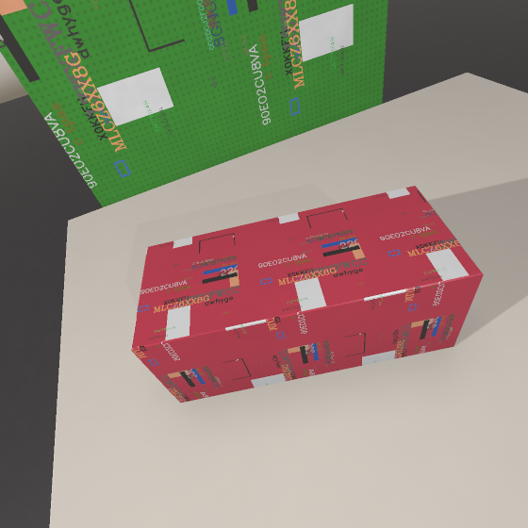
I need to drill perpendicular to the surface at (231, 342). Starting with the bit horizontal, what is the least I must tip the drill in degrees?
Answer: 0
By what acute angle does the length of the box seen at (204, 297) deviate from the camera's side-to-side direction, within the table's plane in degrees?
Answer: 7
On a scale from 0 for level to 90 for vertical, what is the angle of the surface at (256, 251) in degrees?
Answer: 0
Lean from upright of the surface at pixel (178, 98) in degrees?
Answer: 0
